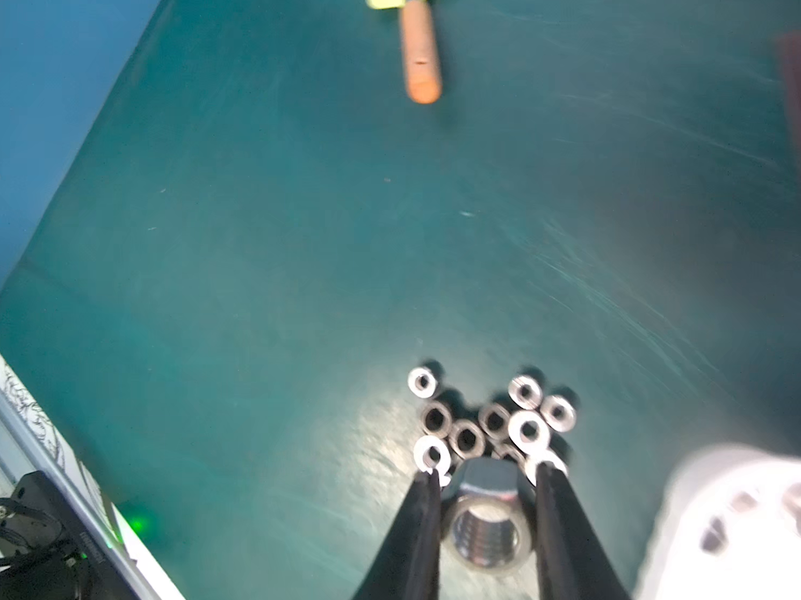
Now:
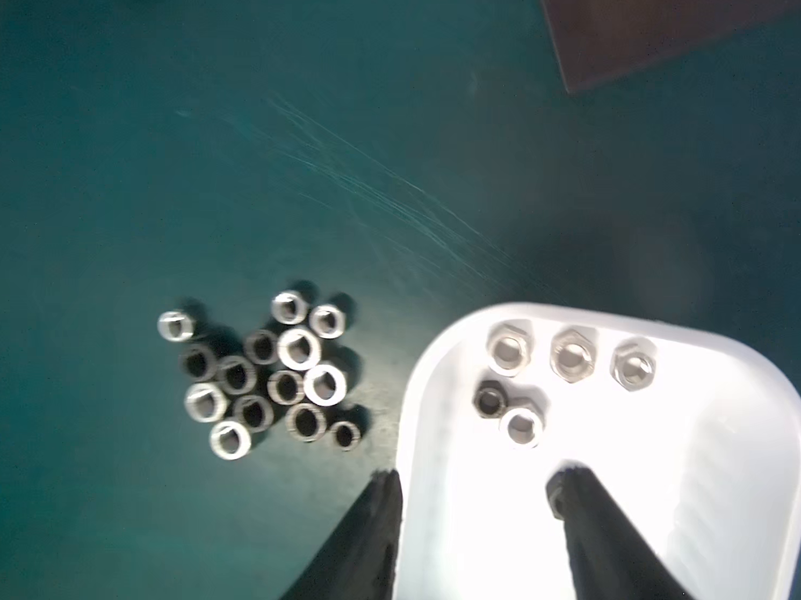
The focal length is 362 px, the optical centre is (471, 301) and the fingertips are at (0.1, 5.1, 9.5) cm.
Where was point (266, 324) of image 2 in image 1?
[496, 398]
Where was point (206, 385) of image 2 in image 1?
[436, 439]
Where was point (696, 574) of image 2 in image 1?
out of view
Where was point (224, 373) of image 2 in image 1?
[456, 434]
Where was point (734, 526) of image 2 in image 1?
out of view
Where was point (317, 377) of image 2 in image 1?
[539, 461]
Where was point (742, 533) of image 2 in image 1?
out of view
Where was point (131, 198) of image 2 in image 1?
[406, 271]
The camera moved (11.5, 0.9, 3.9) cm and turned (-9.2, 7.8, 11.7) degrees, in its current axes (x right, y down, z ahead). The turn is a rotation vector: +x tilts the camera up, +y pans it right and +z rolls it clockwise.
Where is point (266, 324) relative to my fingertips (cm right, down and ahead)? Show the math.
In image 1: (496, 398)
Lens distortion: small
Corrected for the turn = (496, 398) rotated by (9.2, -7.8, -11.7) degrees = (460, 336)
Shift in x = 460 - 266 = 194 px
Pixels from centre = 460 - 471 = -11 px
Depth = (focal length * move right - pixels from centre * move ahead) / shift = (362 * 11.5 - (-11) * 3.9) / 194 = (4163 - (-42.9)) / 194 = 4205.9 / 194 = 21.7 cm
Right of the camera = (x - centre x) * depth / focal length = (266 - 471) * 21.7 / 362 = -12.3 cm
Down from the camera = (y - centre y) * depth / focal length = (324 - 301) * 21.7 / 362 = 1.4 cm
From the fingertips = (right, down, depth) - fingertips = (-12.3, 1.4, 21.7) - (0.1, 5.1, 9.5) = (-12.4, -3.7, 12.2) cm
Would closing now pinch that exact spot? no
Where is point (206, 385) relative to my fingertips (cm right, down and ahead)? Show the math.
In image 1: (436, 439)
Lens distortion: small
Corrected for the turn = (436, 439) rotated by (9.2, -7.8, -11.7) degrees = (411, 387)
Shift in x = 411 - 206 = 205 px
Pixels from centre = 411 - 471 = -60 px
Depth = (focal length * move right - pixels from centre * move ahead) / shift = (362 * 11.5 - (-60) * 3.9) / 205 = (4163 - (-234)) / 205 = 4397 / 205 = 21.4 cm
Right of the camera ~ -15.7 cm
Down from the camera ~ 4.6 cm
From the fingertips = (right, down, depth) - fingertips = (-15.7, 4.6, 21.4) - (0.1, 5.1, 9.5) = (-15.8, -0.5, 11.9) cm
Would closing now pinch that exact spot? no
